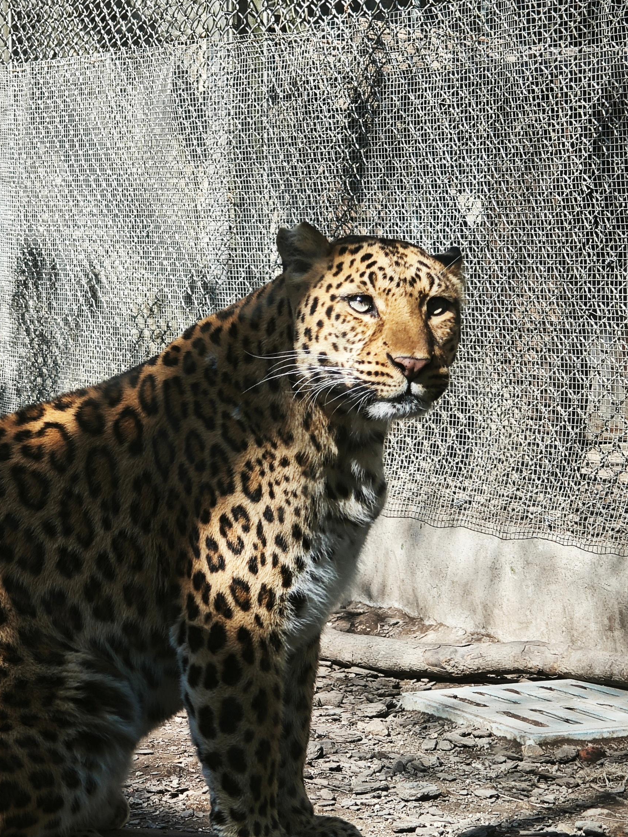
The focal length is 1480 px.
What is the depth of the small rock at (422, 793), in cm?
539.1
